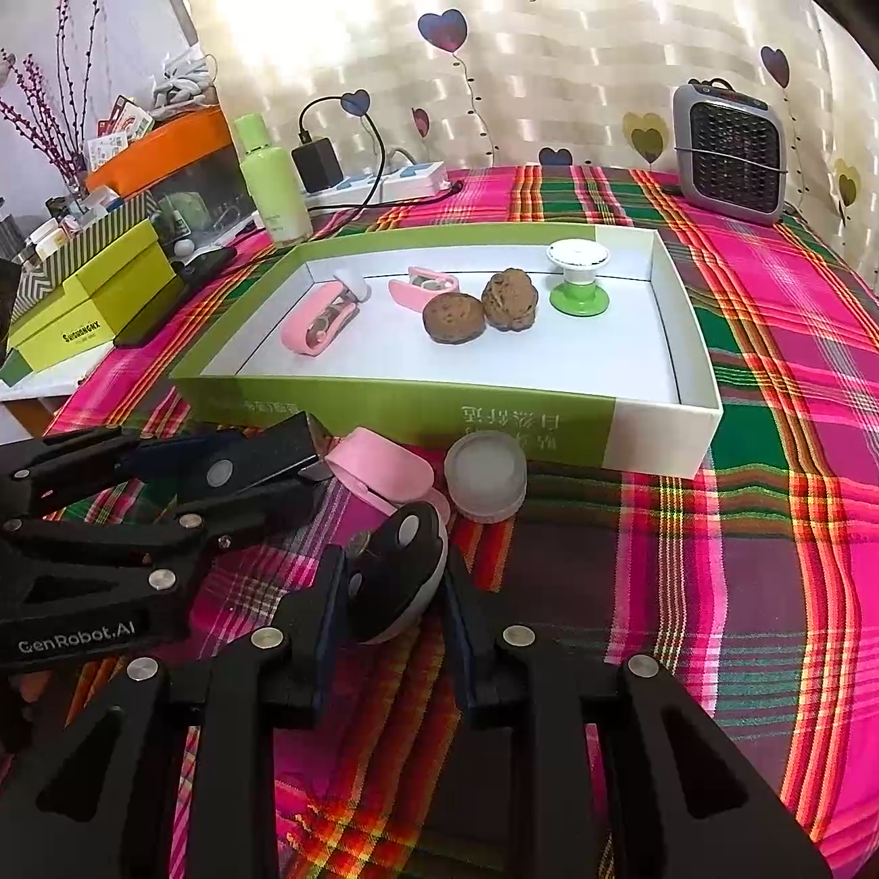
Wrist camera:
If the arm picks up the black rectangular remote at (x=248, y=466) and sets it down on the green-and-white spool at (x=577, y=273), is its sideways motion in the image leftward? Format: JSON
Answer:
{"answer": "no"}
Does the black rectangular remote at (x=248, y=466) come after or before the image centre in a left-to-right scan? Format: JSON
Answer:
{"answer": "before"}
From the camera's viewpoint, would 'go right of the green-and-white spool at (x=577, y=273)' be a good hint for finding the pink clip at (x=382, y=473)? Format: JSON
Answer:
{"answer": "no"}
